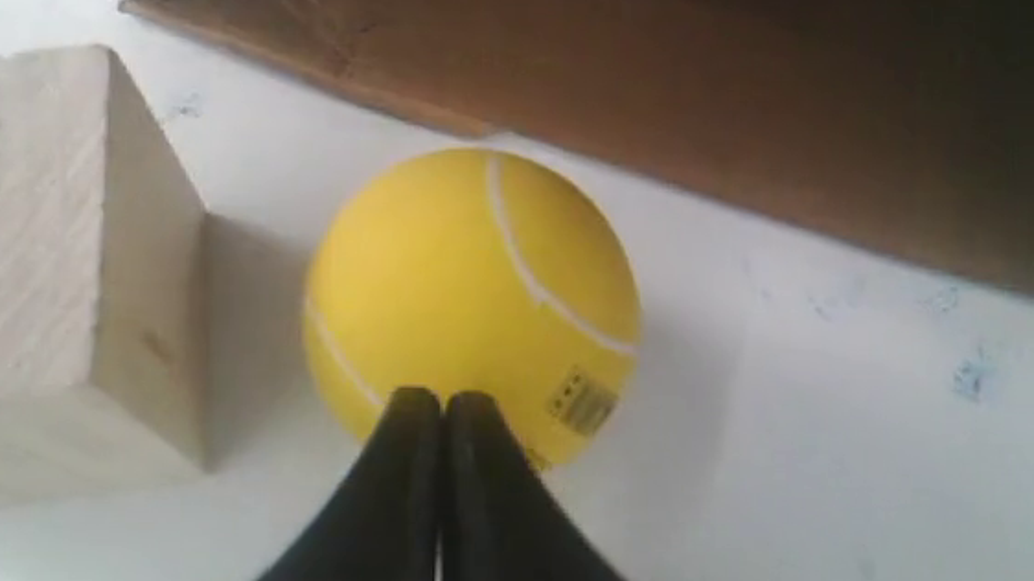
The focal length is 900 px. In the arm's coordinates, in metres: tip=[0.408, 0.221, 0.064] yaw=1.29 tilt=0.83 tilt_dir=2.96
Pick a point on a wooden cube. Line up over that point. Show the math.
Wooden cube: at (30, 212)
Where the gripper would land: (462, 528)
Offset right in the image ≈ -0.064 m
Offset up in the image ≈ 0.038 m
Image right, in the arm's axes = (cos(yaw), sin(yaw)) = (cos(1.29), sin(1.29)) = (0.277, 0.961)
Image up, in the arm's axes = (-sin(yaw), cos(yaw)) = (-0.961, 0.277)
Move = offset right × image right + offset up × image up = -0.064 × (0.277, 0.961) + 0.038 × (-0.961, 0.277) = (-0.054, -0.051) m
Goal = tip + move = (0.408, 0.221) + (-0.054, -0.051) = (0.354, 0.170) m
Length of the move = √((-0.054)² + (-0.051)²) = 0.074 m
Lined up to begin with (within 0.02 m)? 0.074 ≥ 0.02, so no
